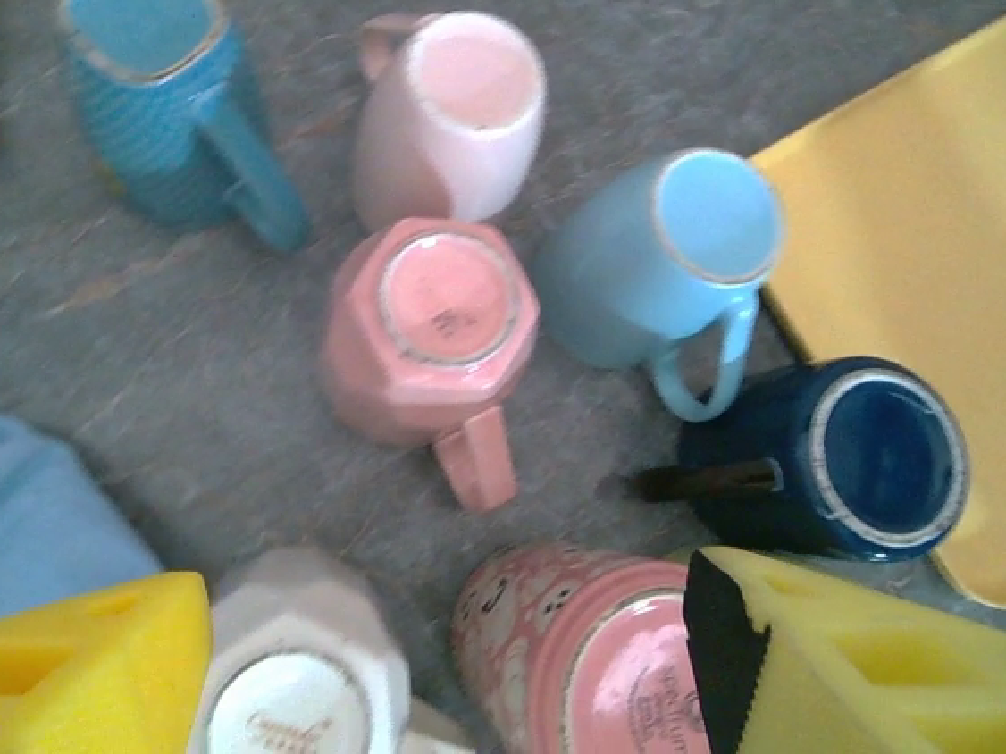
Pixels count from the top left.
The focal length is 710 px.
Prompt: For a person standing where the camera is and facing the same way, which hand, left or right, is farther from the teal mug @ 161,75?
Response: Right.

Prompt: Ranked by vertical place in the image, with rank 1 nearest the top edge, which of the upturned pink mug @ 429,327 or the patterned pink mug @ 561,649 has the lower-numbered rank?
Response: The upturned pink mug.

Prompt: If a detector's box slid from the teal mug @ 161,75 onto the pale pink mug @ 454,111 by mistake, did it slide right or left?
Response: Right.

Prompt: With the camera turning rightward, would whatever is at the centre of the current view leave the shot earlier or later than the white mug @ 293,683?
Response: Later.

